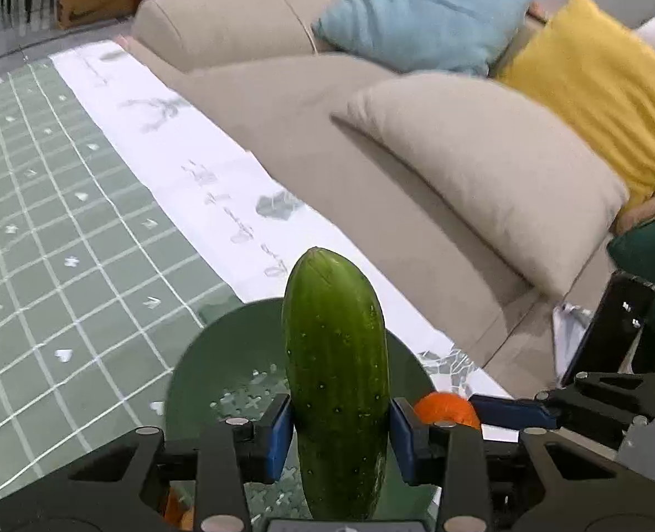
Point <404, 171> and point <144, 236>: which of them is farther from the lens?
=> Point <404, 171>
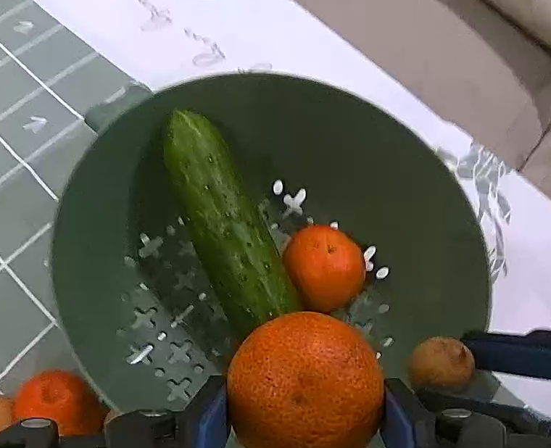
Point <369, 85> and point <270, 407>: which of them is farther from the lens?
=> Point <369, 85>
